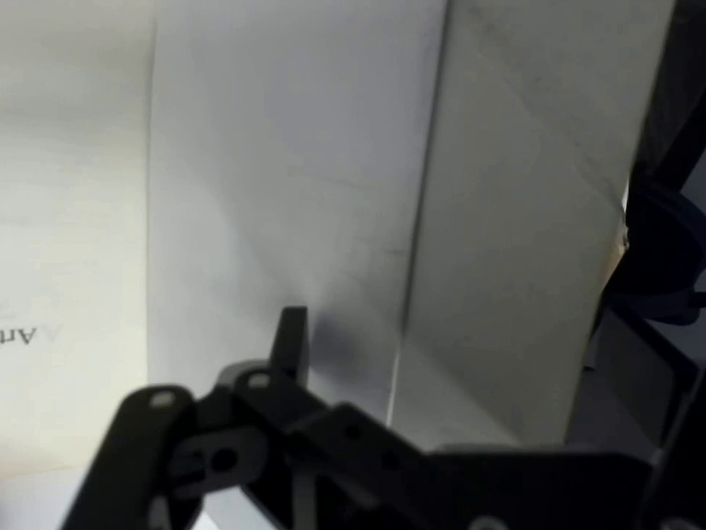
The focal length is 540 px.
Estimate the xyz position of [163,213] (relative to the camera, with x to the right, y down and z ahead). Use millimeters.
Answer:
(-78, -21, 222)

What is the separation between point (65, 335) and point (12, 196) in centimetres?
6.2

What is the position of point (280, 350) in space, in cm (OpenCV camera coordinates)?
(-1.7, 2.1, 13.0)

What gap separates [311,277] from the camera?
0.500ft

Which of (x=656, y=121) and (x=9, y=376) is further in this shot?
(x=656, y=121)

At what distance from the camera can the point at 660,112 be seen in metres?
1.807

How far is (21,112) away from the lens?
0.201 meters

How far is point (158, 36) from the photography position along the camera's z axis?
212 millimetres

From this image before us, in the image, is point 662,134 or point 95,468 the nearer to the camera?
point 95,468

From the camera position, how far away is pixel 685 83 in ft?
5.952

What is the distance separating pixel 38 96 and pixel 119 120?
2.8 cm

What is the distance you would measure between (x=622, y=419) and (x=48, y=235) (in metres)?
0.609

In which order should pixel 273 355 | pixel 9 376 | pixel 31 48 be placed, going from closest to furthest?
pixel 273 355 → pixel 31 48 → pixel 9 376

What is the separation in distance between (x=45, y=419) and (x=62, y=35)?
161mm

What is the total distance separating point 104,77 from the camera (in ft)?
0.688

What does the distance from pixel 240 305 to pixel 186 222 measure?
46 mm

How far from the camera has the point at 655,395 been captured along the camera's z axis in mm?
130

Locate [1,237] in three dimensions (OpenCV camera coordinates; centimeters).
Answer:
(-13.7, -1.1, 20.9)

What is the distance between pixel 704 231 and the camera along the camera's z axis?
143.9 cm

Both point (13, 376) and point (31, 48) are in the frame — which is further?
point (13, 376)

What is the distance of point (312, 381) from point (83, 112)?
142 millimetres

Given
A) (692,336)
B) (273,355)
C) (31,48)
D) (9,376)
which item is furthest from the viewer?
(692,336)

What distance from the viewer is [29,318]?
223mm
